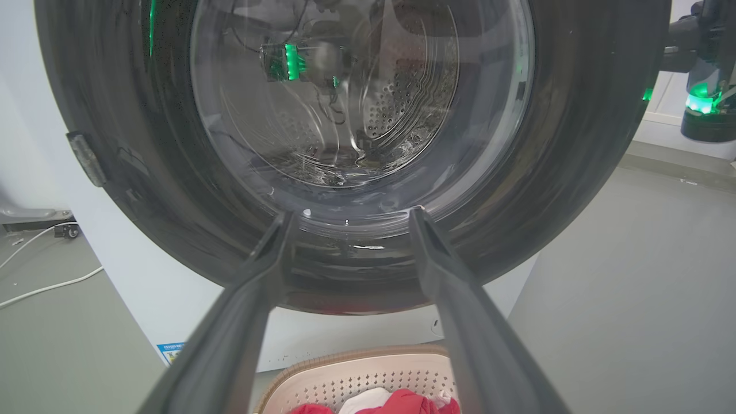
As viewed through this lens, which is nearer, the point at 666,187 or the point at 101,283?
the point at 101,283

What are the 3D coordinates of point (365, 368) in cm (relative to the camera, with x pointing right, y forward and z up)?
(-0.2, 40.5, -24.6)

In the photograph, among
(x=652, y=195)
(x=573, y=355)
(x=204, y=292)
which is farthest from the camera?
(x=652, y=195)

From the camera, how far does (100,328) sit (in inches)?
22.65

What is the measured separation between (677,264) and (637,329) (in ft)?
1.135

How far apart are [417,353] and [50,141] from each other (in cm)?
47.9

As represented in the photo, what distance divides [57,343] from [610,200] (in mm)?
1672

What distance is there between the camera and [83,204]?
275mm

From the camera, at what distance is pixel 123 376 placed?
1.615 feet

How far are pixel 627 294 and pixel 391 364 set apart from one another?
670mm

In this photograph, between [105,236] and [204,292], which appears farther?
[204,292]

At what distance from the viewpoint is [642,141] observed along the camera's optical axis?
1.477 m

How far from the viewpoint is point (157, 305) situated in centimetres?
36.0

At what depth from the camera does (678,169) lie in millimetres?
1286

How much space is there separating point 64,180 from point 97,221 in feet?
0.167

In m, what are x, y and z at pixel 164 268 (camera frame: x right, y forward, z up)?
(-0.242, 0.332, -0.084)

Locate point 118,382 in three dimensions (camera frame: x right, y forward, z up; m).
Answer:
(-0.448, 0.483, -0.333)

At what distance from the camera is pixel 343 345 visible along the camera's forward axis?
47.7 centimetres

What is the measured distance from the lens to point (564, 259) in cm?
78.4

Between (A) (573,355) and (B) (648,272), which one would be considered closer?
(A) (573,355)

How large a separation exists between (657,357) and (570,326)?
16.6 cm

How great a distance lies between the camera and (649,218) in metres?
0.951

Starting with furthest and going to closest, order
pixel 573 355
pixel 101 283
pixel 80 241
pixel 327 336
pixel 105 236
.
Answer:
pixel 80 241
pixel 101 283
pixel 573 355
pixel 327 336
pixel 105 236
